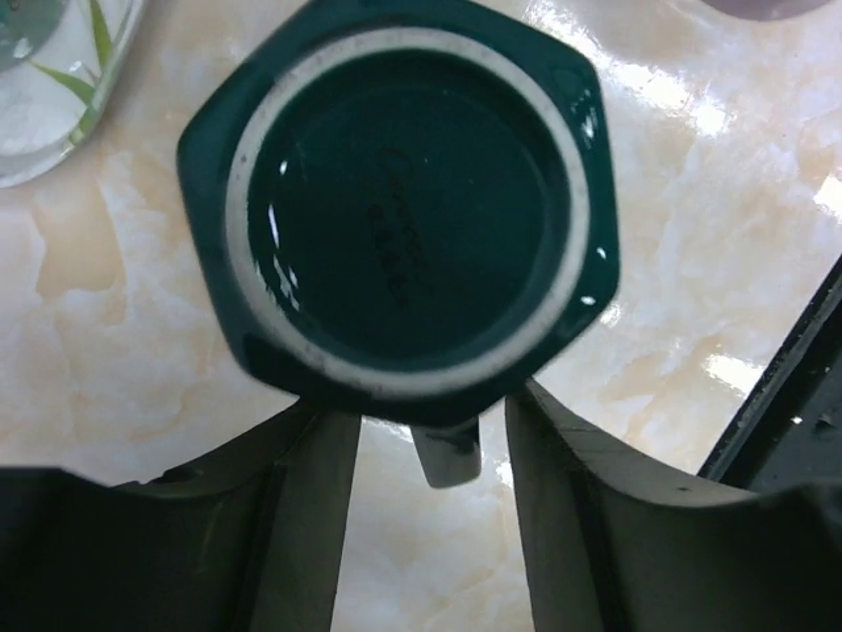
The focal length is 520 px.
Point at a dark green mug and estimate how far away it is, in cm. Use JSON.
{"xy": [396, 174], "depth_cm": 6.8}
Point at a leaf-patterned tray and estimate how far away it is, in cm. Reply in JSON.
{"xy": [54, 88], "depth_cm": 15.6}
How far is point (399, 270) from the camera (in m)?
0.07
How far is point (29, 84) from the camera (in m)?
0.15
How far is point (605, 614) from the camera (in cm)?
6.8
